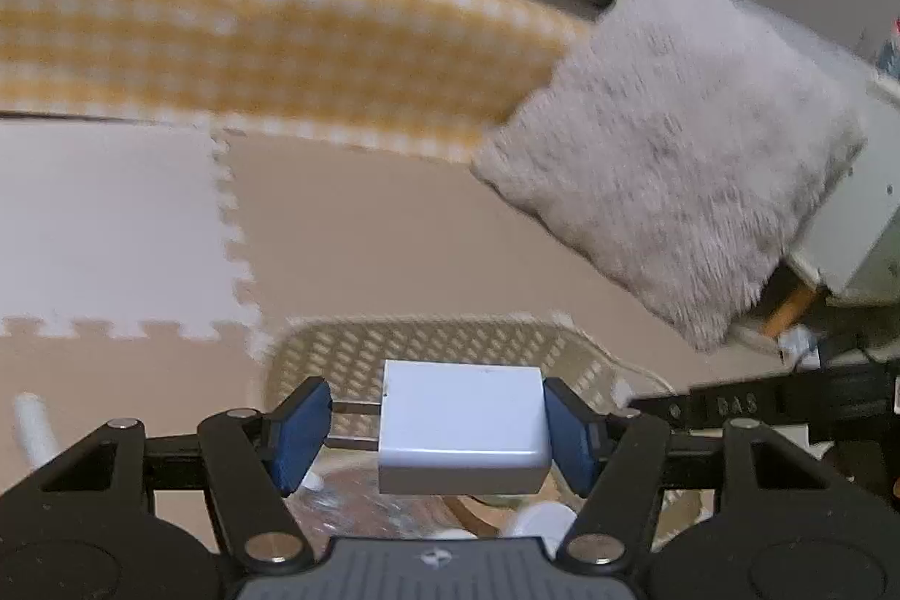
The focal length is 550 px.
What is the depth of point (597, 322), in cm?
49.9
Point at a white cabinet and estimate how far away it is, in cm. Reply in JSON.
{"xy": [896, 197], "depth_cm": 45.5}
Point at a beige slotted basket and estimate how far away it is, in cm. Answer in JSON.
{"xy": [436, 343], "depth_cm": 26.5}
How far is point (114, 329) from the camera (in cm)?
29.2
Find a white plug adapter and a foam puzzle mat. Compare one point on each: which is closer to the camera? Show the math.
White plug adapter: at (462, 427), depth ≈ 13.4 cm
Foam puzzle mat: at (71, 226), depth ≈ 34.4 cm
Depths: 13.4 < 34.4
Answer: white plug adapter
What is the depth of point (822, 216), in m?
0.541
